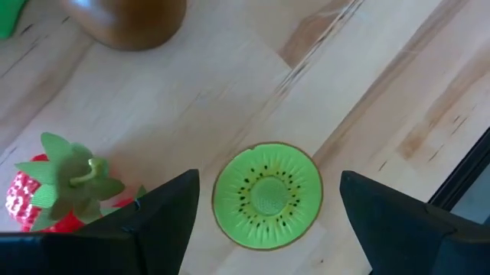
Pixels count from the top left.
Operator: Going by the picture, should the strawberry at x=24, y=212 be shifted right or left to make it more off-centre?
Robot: left
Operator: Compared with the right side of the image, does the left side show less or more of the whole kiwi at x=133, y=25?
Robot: more
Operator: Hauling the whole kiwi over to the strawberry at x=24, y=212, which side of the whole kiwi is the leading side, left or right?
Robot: left
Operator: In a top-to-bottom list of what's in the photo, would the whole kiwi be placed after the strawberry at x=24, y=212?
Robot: no
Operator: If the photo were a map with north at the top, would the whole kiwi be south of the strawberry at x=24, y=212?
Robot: no
